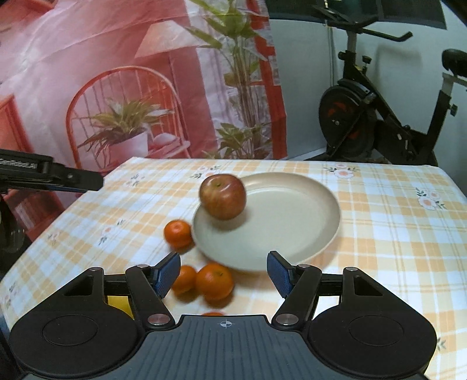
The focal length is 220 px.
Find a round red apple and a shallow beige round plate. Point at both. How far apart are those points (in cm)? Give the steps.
Round red apple: at (222, 193), depth: about 28.1 cm
Shallow beige round plate: at (291, 215), depth: about 29.2 cm
Gap across the image: about 9.9 cm
Depth gap = 29.2 - 28.1 = 1.1 cm
Total distance = sqrt(gap across the image^2 + depth gap^2) = sqrt(9.9^2 + 1.1^2) = 10.0 cm
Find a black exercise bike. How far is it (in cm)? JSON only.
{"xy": [352, 129], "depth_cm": 106.4}
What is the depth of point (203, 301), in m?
0.217
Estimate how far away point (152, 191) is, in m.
0.447
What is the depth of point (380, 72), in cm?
89.2
